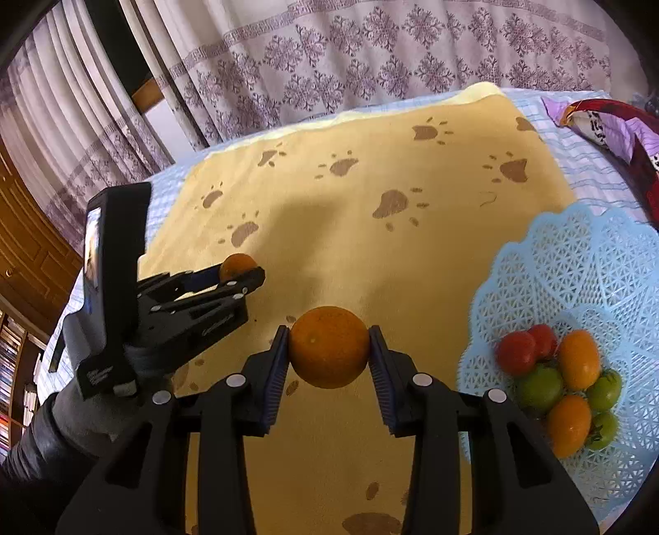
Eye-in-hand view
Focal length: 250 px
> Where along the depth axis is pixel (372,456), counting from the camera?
Approx. 13.1 cm
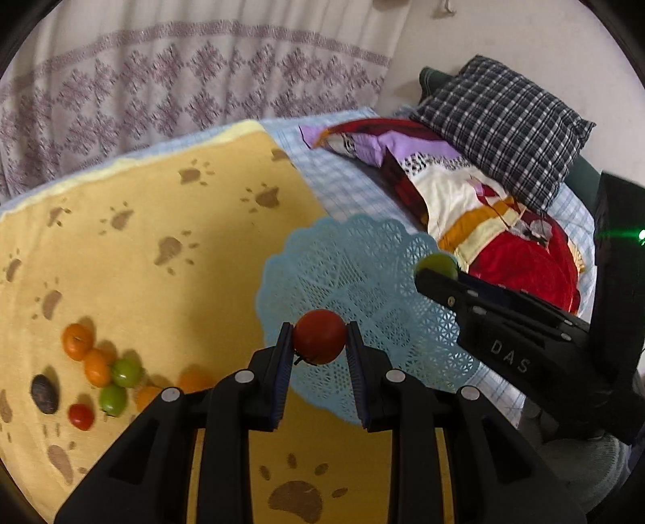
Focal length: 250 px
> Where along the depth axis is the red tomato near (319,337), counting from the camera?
Approx. 10.7 cm
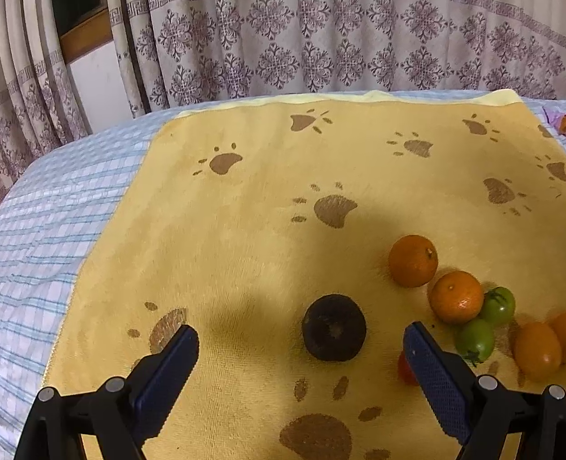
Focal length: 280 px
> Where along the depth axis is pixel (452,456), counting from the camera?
Approx. 9.5 cm
